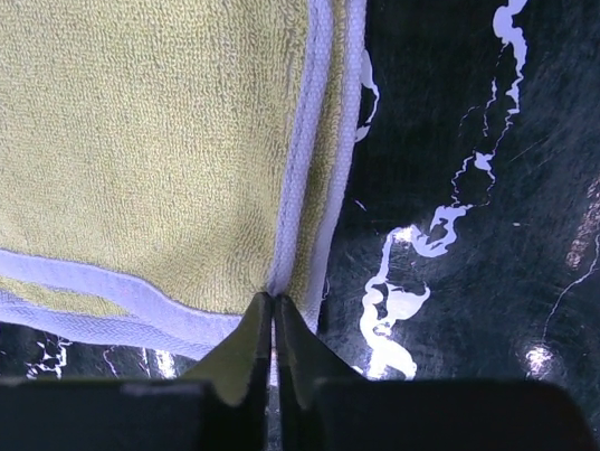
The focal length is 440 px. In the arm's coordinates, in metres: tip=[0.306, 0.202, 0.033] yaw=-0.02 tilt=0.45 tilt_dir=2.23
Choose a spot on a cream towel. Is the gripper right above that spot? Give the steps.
Cream towel: pixel (129, 172)
Spot straight below the gripper: (289, 271)
Offset right in the image ≈ -0.057 m
Offset up in the image ≈ 0.037 m
Image right, in the arm's axes = (cos(yaw), sin(yaw)) = (cos(-0.02), sin(-0.02)) = (1.000, -0.020)
Image up, in the arm's axes = (-sin(yaw), cos(yaw)) = (0.020, 1.000)
Move = offset right × image right + offset up × image up = -0.057 × (1.000, -0.020) + 0.037 × (0.020, 1.000) = (-0.056, 0.038) m
New position = tip + move = (0.306, 0.202) + (-0.056, 0.038) = (0.250, 0.240) m
Distance to move = √((-0.056)² + 0.038²) = 0.068 m
Lined up (within 0.02 m)? 0.068 ≥ 0.02, so no
